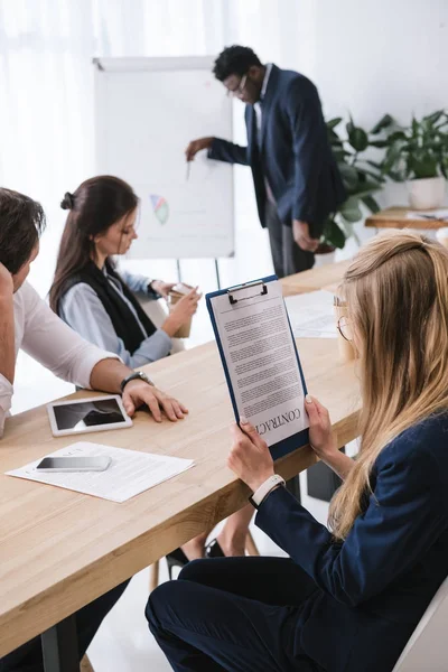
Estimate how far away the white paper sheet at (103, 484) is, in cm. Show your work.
Edge pixels: (7, 474), (193, 463)
True size parallel to the image plane ≈ 30.7 cm
Size in the image = √((193 - 7)² + (474 - 463)²) = 186 px
Focal length ≈ 840 px
Distance from the camera = focal length · true size / size in the image = 840 · 30.7 / 186 = 138.6 cm
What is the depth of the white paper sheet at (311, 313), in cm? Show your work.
Edge pixels: (288, 313), (335, 313)
True size parallel to the image plane ≈ 13.1 cm
Size in the image = 335 - 288 = 47 px
Distance from the camera = focal length · true size / size in the image = 840 · 13.1 / 47 = 234.1 cm
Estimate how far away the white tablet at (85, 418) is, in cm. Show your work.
Edge pixels: (49, 420), (125, 410)
True size parallel to the image plane ≈ 15.2 cm
Size in the image = √((125 - 49)² + (420 - 410)²) = 77 px
Distance from the camera = focal length · true size / size in the image = 840 · 15.2 / 77 = 165.8 cm
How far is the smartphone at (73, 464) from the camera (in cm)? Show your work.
Edge pixels: (37, 464), (110, 463)
True size parallel to the image plane ≈ 12.3 cm
Size in the image = √((110 - 37)² + (464 - 463)²) = 73 px
Distance from the camera = focal length · true size / size in the image = 840 · 12.3 / 73 = 141.5 cm
